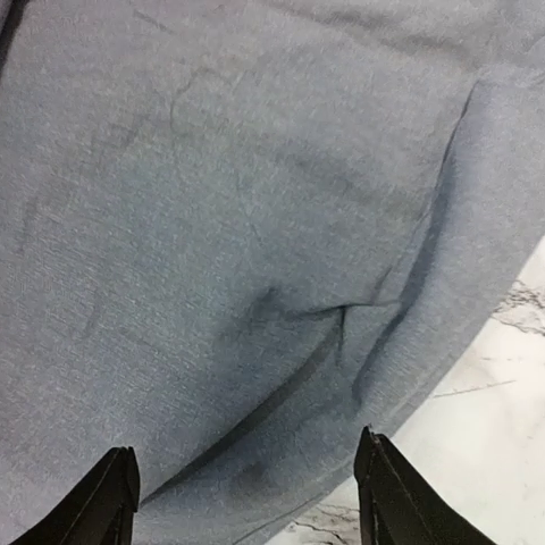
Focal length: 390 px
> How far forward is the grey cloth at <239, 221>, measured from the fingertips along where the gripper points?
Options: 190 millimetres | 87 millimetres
87 millimetres
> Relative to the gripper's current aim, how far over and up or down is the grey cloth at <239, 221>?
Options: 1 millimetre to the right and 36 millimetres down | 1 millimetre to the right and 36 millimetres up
1 millimetre to the right and 36 millimetres up
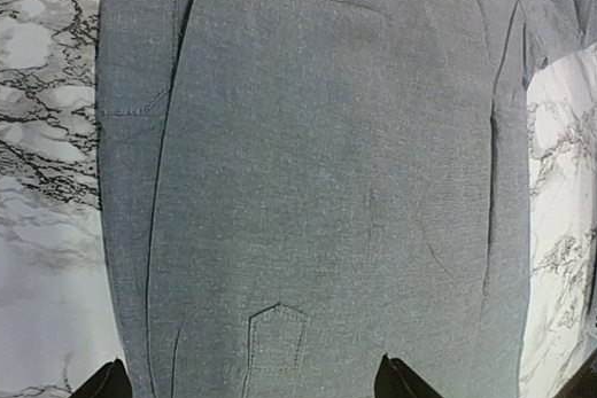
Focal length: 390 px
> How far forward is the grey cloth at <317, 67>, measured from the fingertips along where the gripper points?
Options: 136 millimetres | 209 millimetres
136 millimetres
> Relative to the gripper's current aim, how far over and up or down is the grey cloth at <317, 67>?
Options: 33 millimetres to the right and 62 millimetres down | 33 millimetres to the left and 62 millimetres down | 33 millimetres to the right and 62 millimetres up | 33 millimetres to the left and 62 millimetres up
33 millimetres to the right and 62 millimetres up
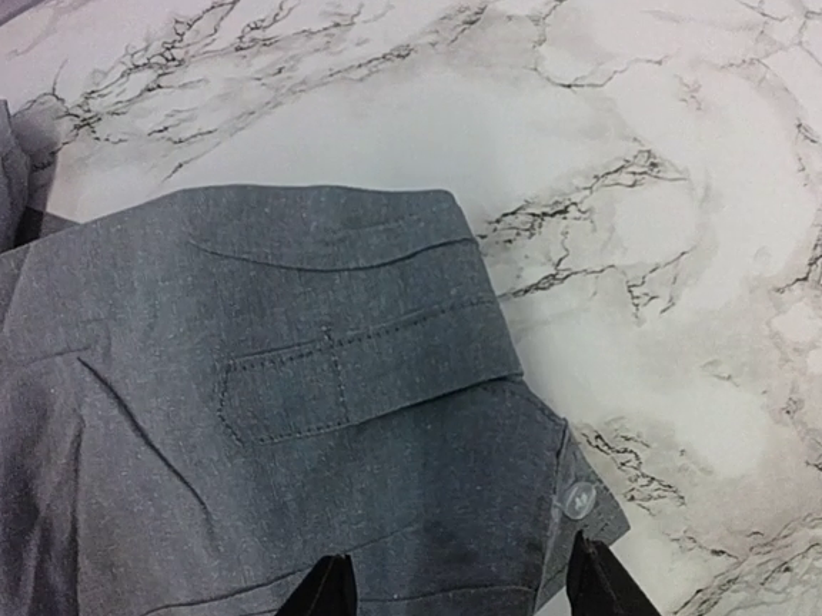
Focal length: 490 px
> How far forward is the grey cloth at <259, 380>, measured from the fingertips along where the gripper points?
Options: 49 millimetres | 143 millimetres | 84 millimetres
49 millimetres
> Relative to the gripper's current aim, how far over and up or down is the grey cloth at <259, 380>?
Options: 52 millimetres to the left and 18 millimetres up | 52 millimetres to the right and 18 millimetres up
52 millimetres to the left and 18 millimetres up
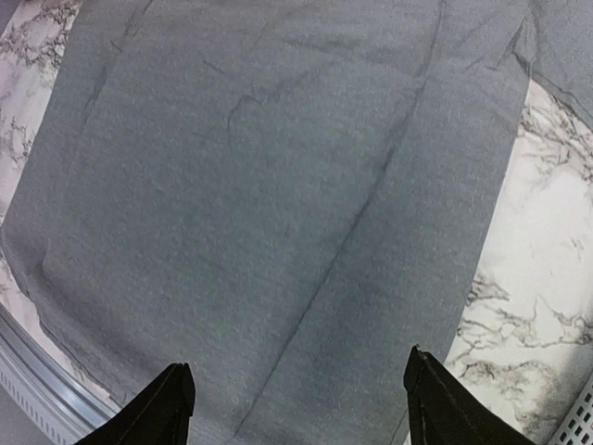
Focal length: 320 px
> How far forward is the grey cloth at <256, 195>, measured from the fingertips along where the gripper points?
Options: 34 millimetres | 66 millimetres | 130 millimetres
130 millimetres
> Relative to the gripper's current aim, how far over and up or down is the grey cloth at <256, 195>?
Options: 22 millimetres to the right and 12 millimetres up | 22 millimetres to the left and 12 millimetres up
22 millimetres to the left and 12 millimetres up
